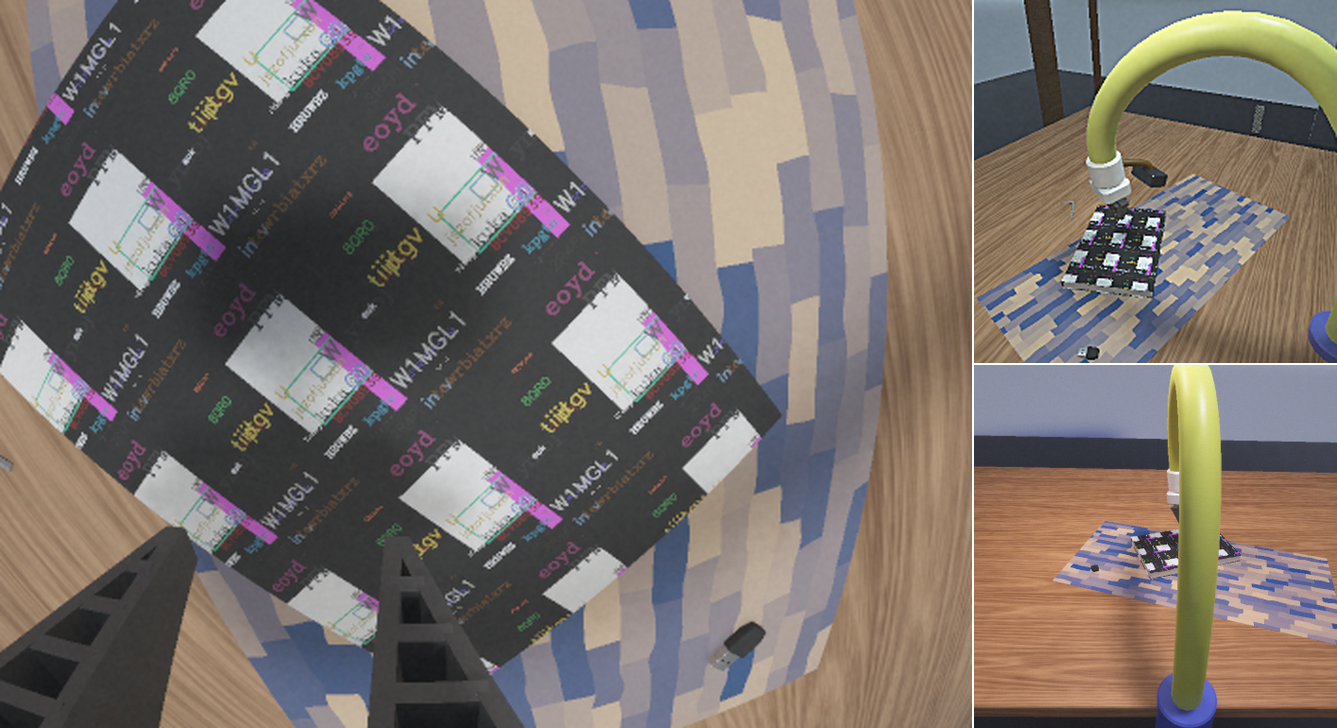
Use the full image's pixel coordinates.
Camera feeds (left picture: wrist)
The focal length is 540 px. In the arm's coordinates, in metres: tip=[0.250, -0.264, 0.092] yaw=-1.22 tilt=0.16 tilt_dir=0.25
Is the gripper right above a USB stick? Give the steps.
USB stick: pixel (739, 644)
Going straight down, the gripper lands at: (338, 391)
Gap right in the image ≈ 0.169 m
Gap up in the image ≈ -0.144 m
Image right, in the arm's axes = (cos(yaw), sin(yaw)) = (cos(-1.22), sin(-1.22)) = (0.344, -0.939)
Image up, in the arm's axes = (-sin(yaw), cos(yaw)) = (0.939, 0.344)
Move = gap right × image right + gap up × image up = 0.169 × (0.344, -0.939) + (-0.144) × (0.939, 0.344) = (-0.077, -0.208) m
Target = tip + move = (0.250, -0.264) + (-0.077, -0.208) = (0.173, -0.472) m
Length of the move = √((-0.077)² + (-0.208)²) = 0.222 m
Lined up (within 0.02 m)? 0.222 ≥ 0.02, so no
